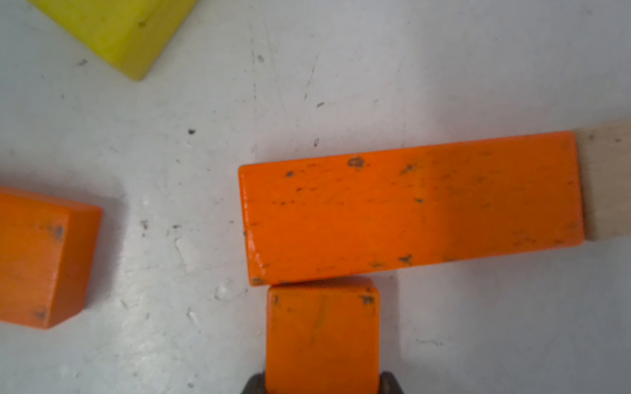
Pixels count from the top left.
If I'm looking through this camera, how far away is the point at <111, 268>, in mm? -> ~93mm.
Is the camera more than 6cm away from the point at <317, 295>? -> Yes.
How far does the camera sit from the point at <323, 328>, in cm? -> ~8.4cm.
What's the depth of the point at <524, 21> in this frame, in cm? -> ~9.9cm.
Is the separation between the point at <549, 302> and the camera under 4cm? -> No.
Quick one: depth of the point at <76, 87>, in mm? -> ~92mm.
